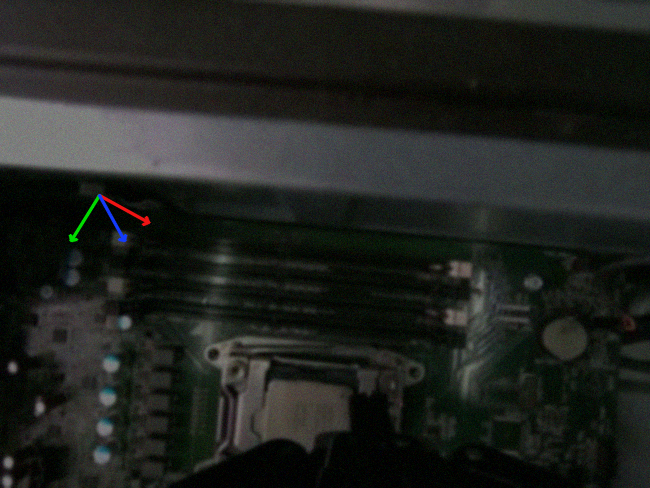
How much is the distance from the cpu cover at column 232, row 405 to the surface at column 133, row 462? 6 cm.
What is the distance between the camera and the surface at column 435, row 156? 4 cm.
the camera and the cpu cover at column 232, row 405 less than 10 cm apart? No.
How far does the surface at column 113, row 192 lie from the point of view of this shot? 15 cm.
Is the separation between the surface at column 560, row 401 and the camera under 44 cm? Yes.
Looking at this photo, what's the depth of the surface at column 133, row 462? 19 cm.
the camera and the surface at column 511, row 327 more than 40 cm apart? No.
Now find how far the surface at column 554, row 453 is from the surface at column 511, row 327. 6 cm.
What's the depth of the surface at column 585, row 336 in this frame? 18 cm.
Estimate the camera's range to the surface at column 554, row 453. 18 cm.
